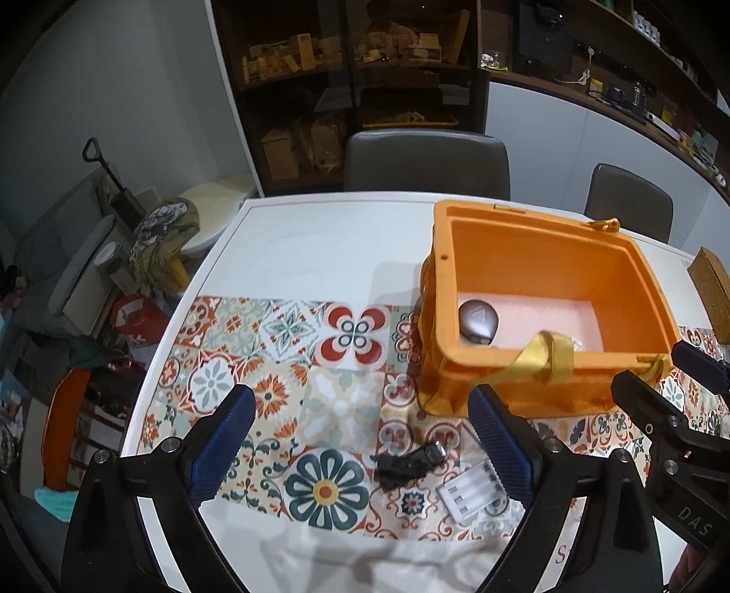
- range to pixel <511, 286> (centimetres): 34.4
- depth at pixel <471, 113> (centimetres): 75.6
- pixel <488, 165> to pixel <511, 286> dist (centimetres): 34.9
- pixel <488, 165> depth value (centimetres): 52.2
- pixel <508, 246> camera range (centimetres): 29.3
